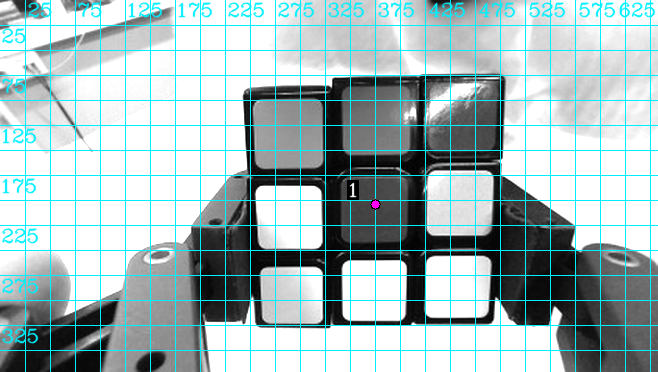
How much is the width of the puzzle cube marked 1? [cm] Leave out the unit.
6
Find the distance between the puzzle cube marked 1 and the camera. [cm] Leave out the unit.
8
